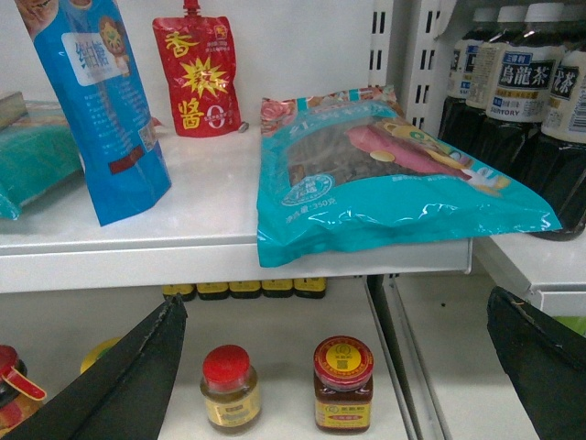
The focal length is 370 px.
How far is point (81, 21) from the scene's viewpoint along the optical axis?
0.869 ft

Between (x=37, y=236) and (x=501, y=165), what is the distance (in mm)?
465

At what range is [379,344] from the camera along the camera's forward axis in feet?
1.99

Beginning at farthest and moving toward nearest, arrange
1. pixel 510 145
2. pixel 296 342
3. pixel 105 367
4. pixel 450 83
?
pixel 296 342, pixel 450 83, pixel 510 145, pixel 105 367

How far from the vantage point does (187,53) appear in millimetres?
479

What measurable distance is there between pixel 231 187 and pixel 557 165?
0.31m

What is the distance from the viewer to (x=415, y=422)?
0.48 m

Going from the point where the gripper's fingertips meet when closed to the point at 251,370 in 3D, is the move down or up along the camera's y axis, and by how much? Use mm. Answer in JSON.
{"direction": "down", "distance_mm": 147}

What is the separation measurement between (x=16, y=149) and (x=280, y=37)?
0.36 m

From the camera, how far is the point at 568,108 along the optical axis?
12.77 inches

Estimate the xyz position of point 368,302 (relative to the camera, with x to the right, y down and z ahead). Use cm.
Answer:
(12.8, 13.8, 69.0)

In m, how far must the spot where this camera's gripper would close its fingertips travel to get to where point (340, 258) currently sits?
0.17

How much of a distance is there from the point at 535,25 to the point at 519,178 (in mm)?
156

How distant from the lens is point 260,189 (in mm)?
318

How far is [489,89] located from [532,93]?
59 millimetres

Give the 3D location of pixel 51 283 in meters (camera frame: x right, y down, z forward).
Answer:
(-0.196, 0.043, 0.289)

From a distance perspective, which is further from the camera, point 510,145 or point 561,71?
point 510,145

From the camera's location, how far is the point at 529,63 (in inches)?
14.47

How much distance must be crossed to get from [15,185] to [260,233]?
211mm

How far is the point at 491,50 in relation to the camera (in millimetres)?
426

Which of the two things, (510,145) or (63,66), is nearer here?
(63,66)

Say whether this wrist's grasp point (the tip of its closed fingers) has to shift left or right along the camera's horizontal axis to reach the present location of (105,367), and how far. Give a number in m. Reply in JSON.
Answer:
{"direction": "left", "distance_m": 0.047}

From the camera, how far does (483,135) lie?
0.43 meters

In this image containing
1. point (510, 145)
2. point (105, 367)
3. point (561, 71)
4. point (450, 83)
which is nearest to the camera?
point (105, 367)

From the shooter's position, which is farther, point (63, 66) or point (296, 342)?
point (296, 342)

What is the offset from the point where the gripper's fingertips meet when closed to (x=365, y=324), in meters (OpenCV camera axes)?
(0.105, 0.143, 0.540)

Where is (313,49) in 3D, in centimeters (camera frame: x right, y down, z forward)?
(2.0, -26.2, 53.4)
